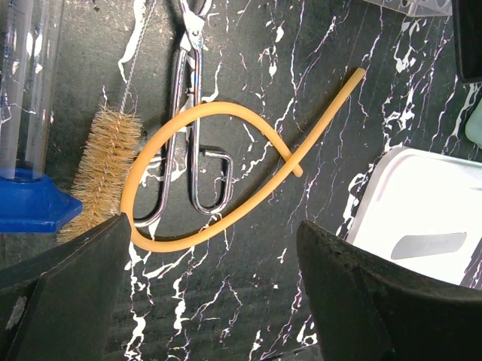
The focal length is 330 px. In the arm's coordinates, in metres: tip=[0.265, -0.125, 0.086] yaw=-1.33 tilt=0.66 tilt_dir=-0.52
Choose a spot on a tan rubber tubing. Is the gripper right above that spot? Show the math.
Tan rubber tubing: at (218, 108)
Spot straight below the gripper: (158, 172)
Offset right in the image ≈ 0.035 m
Offset up in the image ≈ 0.039 m
Image right, in the arm's axes = (cos(yaw), sin(yaw)) = (cos(-1.33), sin(-1.33)) = (0.238, -0.971)
Image up, in the arm's axes = (-sin(yaw), cos(yaw)) = (0.971, 0.238)
Move = offset right × image right + offset up × image up = 0.035 × (0.238, -0.971) + 0.039 × (0.971, 0.238) = (0.046, -0.025) m
Target = tip + move = (0.265, -0.125) + (0.046, -0.025) = (0.311, -0.150) m
Distance to move = √(0.046² + (-0.025)²) = 0.052 m
Lined up (within 0.02 m)? 0.052 ≥ 0.02, so no
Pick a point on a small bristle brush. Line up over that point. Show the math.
Small bristle brush: at (116, 127)
Spot straight below the gripper: (158, 172)
Offset right in the image ≈ -0.025 m
Offset up in the image ≈ 0.035 m
Image right, in the arm's axes = (cos(yaw), sin(yaw)) = (cos(-1.33), sin(-1.33)) = (0.238, -0.971)
Image up, in the arm's axes = (-sin(yaw), cos(yaw)) = (0.971, 0.238)
Move = offset right × image right + offset up × image up = -0.025 × (0.238, -0.971) + 0.035 × (0.971, 0.238) = (0.028, 0.033) m
Target = tip + move = (0.265, -0.125) + (0.028, 0.033) = (0.293, -0.092) m
Distance to move = √(0.028² + 0.033²) = 0.043 m
Already lined up (within 0.02 m)? 0.043 ≥ 0.02, so no
